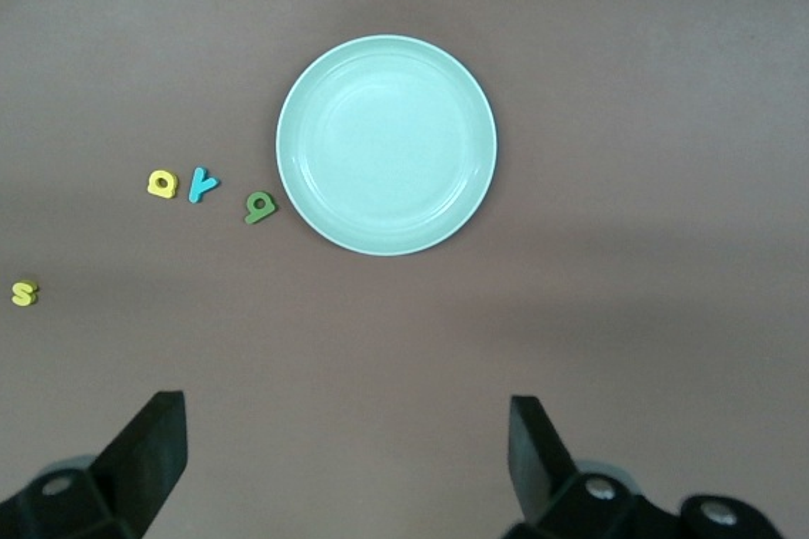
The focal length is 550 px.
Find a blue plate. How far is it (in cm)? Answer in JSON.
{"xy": [387, 127], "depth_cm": 51.1}
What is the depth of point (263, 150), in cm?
52.4
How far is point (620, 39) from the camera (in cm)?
49.5
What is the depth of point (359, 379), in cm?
56.7
